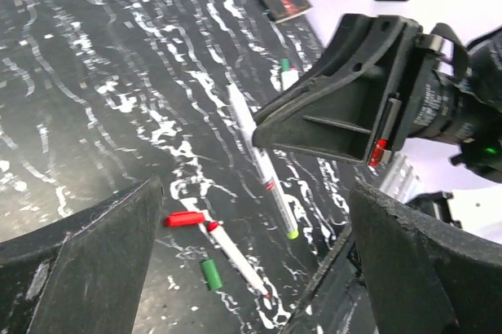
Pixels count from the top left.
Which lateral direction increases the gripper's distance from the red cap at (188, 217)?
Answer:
Right.
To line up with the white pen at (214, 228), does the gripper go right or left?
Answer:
Left.
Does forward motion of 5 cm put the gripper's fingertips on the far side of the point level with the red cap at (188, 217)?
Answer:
No.
